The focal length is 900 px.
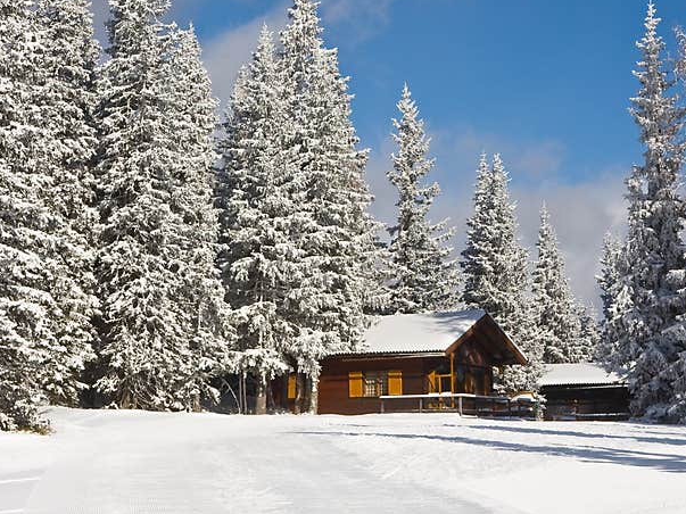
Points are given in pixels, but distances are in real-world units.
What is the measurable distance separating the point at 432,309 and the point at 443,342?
597 inches

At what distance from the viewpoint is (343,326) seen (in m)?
46.3

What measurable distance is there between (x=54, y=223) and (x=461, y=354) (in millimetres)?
23413

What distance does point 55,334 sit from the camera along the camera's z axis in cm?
3230

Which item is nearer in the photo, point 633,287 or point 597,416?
point 633,287

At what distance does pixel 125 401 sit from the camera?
128 feet

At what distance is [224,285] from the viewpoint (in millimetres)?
48047

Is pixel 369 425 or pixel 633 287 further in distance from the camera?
pixel 633 287

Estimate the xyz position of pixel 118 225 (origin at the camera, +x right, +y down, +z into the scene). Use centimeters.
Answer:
(-1012, -141, 4008)

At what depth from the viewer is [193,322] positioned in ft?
143

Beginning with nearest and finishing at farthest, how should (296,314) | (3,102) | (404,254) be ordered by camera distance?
(3,102) → (296,314) → (404,254)

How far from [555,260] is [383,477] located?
217ft

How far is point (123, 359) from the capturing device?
38003mm

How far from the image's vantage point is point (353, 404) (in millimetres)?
47317

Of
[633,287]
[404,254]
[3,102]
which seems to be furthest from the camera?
[404,254]

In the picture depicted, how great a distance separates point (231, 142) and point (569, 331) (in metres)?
39.1

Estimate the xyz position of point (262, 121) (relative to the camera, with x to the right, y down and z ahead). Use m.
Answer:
(-4.20, -7.07, 46.25)

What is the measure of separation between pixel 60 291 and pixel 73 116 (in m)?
10.1

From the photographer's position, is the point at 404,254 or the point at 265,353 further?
the point at 404,254

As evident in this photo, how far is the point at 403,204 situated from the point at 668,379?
2669 cm

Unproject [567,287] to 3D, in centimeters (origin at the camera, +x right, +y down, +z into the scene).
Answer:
(1995, 267, 8065)

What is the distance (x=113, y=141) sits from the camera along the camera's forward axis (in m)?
40.9

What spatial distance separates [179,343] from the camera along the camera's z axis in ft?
131
